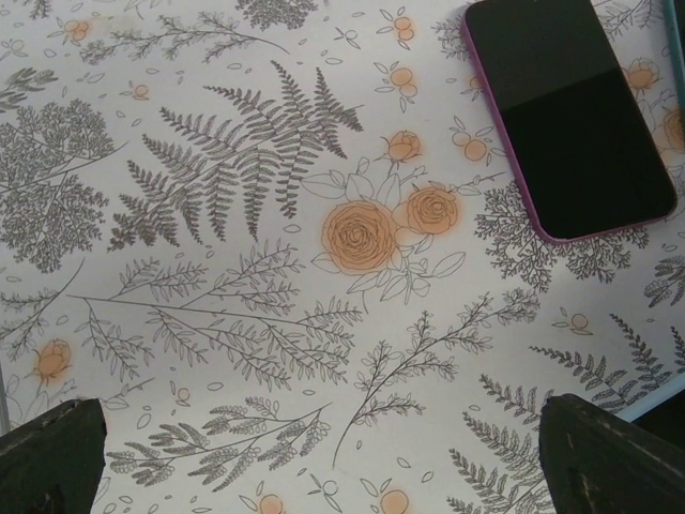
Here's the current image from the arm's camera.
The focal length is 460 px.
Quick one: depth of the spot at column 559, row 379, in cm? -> Maybe 22.8 cm.
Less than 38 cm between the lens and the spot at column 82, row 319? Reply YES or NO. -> YES
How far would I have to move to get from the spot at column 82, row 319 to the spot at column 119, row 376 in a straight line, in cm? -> Around 3.7 cm, point to point.
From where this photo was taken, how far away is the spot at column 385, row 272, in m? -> Estimated at 0.242 m.
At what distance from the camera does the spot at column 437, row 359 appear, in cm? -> It's roughly 23.1 cm from the lens.
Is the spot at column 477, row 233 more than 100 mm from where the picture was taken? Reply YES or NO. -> YES
